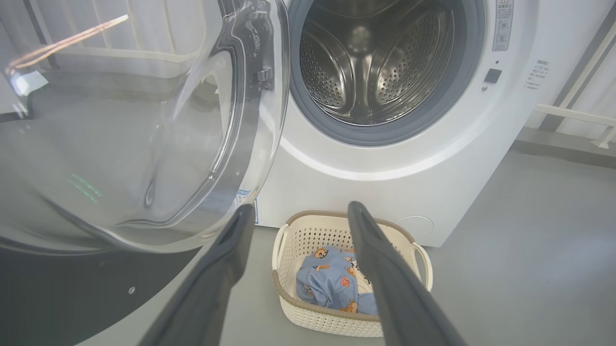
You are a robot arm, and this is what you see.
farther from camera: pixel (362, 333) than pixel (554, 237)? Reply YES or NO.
NO
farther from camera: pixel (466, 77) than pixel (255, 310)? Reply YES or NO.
NO
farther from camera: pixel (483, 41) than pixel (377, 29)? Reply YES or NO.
NO
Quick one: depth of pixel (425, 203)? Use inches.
21.3
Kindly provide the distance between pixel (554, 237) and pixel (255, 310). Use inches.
36.5
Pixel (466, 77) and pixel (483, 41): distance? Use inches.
2.2
